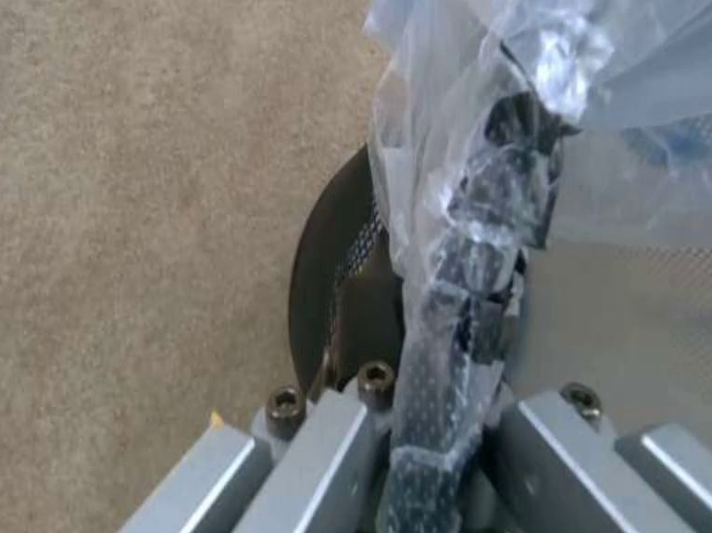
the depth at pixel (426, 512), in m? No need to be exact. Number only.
0.09
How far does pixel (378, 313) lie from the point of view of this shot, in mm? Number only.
121
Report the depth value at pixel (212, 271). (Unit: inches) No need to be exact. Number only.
15
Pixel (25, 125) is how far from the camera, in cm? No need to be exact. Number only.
35
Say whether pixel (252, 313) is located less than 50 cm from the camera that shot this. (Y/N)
Y
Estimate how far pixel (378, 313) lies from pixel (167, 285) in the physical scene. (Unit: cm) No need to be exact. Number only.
29
